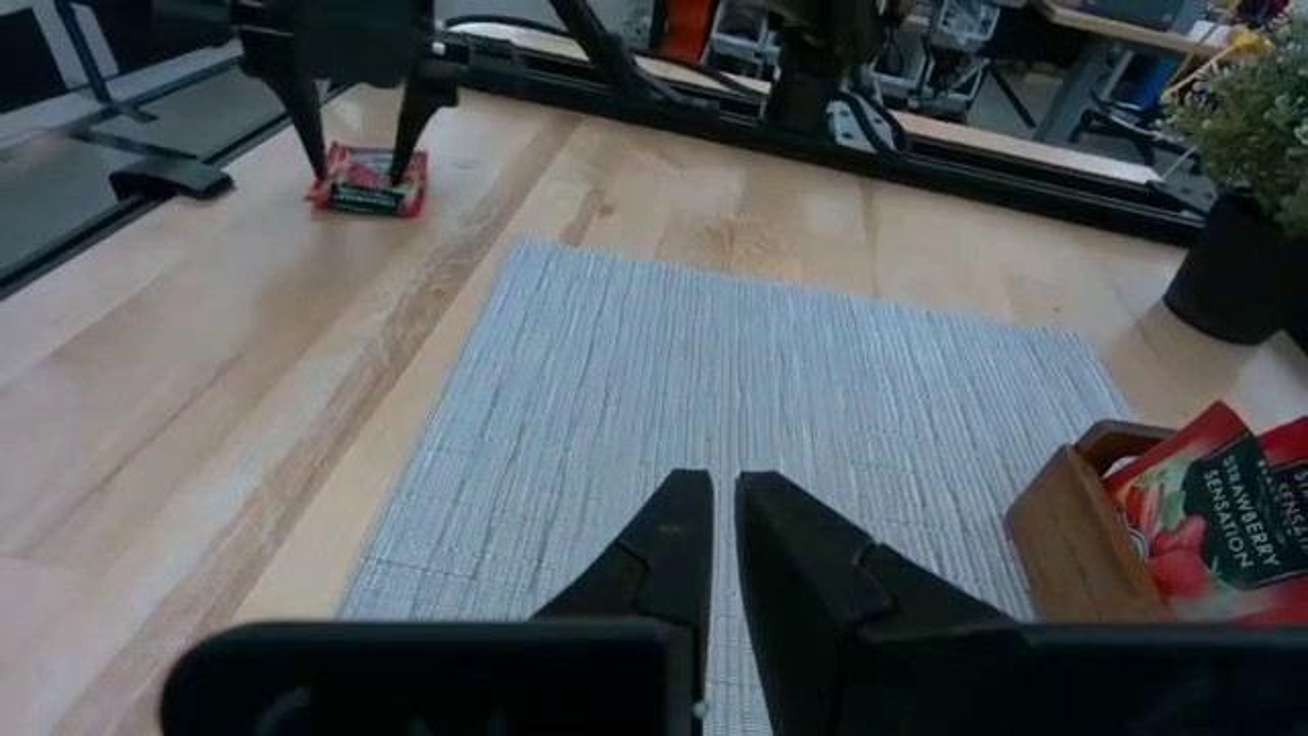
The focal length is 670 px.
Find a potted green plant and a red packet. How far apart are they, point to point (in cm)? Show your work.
Potted green plant: pixel (1237, 113), depth ≈ 36.4 cm
Red packet: pixel (356, 191), depth ≈ 39.2 cm
Offset across the image ≈ 50.2 cm
Depth offset = 39.2 - 36.4 = 2.8 cm
Straight-line distance = sqrt(offset across the image^2 + depth offset^2) = sqrt(50.2^2 + 2.8^2) = 50.3 cm
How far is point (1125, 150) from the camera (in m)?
2.771
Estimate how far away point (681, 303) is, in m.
0.377
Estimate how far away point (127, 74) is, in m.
2.221
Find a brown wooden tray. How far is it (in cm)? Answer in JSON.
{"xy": [1088, 575], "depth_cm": 24.0}
